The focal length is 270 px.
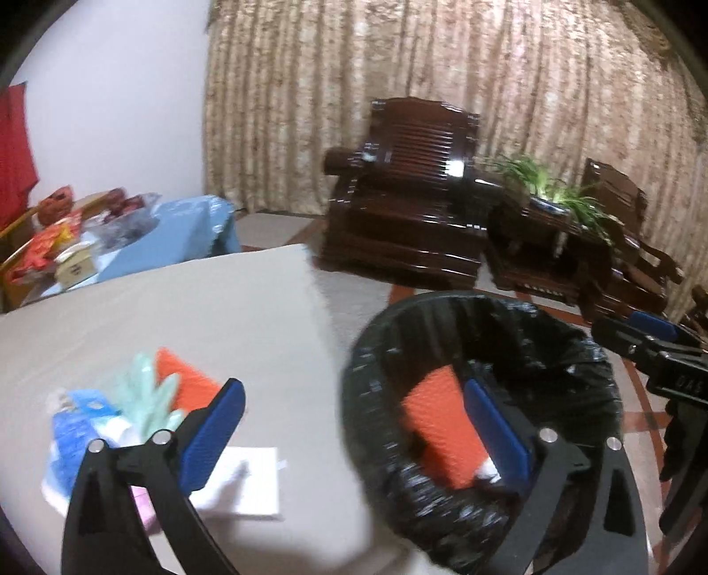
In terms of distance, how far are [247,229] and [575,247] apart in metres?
2.328

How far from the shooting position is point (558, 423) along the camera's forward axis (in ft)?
0.858

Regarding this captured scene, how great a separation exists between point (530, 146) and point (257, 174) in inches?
83.36

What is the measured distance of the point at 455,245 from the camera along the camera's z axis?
116.2cm

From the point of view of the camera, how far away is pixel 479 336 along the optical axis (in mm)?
375

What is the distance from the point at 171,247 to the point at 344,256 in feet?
2.993

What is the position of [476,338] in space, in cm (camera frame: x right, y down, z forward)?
(18.3, 5.5, 37.5)

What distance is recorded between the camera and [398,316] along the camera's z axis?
1.064 feet

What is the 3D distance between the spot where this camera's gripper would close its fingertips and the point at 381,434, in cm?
8.6

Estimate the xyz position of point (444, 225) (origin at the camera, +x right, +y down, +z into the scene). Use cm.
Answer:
(40.2, -33.8, 113.0)

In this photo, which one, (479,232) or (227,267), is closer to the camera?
(227,267)

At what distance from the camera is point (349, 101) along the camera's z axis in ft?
5.067

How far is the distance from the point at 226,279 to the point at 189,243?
0.896ft

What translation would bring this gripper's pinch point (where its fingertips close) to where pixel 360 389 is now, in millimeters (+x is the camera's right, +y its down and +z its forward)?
(6, 41, 94)

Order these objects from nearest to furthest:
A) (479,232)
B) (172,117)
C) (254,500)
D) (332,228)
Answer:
(254,500), (479,232), (332,228), (172,117)

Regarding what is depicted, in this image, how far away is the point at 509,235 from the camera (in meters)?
1.306

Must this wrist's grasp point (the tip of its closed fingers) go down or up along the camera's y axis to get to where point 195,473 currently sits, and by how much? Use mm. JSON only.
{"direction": "down", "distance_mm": 17}

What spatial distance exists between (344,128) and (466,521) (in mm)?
2116

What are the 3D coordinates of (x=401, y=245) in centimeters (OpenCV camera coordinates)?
(21.8, -25.9, 123.4)

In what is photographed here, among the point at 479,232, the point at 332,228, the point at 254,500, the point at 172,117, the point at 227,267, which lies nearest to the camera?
the point at 254,500

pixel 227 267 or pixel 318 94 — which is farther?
pixel 318 94

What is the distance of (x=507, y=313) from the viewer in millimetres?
355

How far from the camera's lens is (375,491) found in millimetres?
158

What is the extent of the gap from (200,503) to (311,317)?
0.872ft

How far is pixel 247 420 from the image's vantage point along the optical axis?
226 millimetres

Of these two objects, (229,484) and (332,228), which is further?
(332,228)

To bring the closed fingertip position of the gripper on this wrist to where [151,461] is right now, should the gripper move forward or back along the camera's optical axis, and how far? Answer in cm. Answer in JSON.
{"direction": "back", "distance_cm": 8.2}
